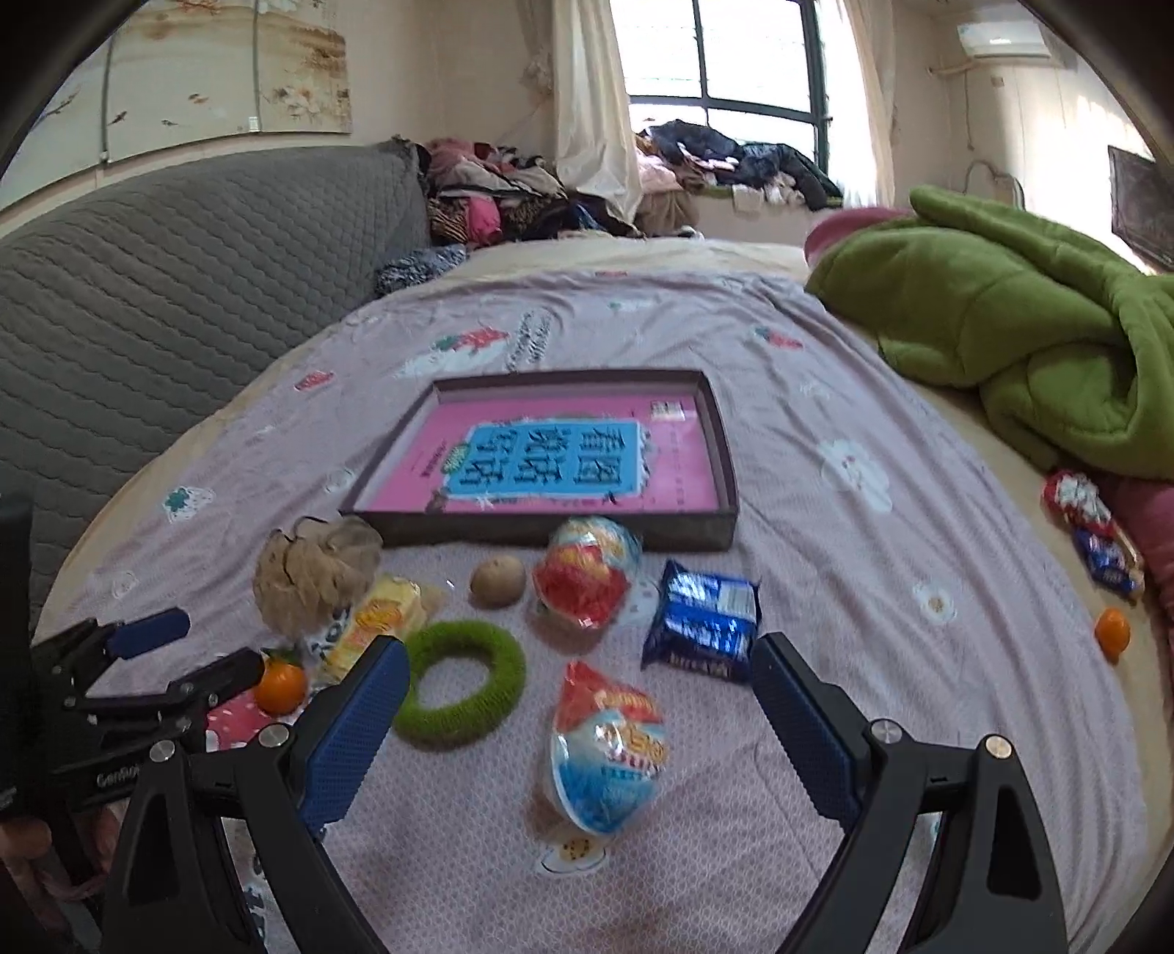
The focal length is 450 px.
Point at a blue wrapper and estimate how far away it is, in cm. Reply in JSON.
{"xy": [701, 621], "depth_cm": 22.8}
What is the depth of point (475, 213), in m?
1.510
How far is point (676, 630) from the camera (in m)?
0.224
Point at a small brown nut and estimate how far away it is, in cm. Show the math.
Location: (497, 580)
Edges: (497, 555), (497, 609)
Apparent size = 609 - 555 = 54 px
Physical size ~ 3.3 cm
Distance from the camera = focal length * physical size / apparent size = 450 * 3.3 / 54 = 27.5 cm
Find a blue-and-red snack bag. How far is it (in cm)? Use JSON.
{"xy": [606, 756], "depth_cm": 14.9}
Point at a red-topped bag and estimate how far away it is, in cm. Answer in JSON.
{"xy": [584, 577], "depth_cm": 23.2}
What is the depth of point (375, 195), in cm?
111.8
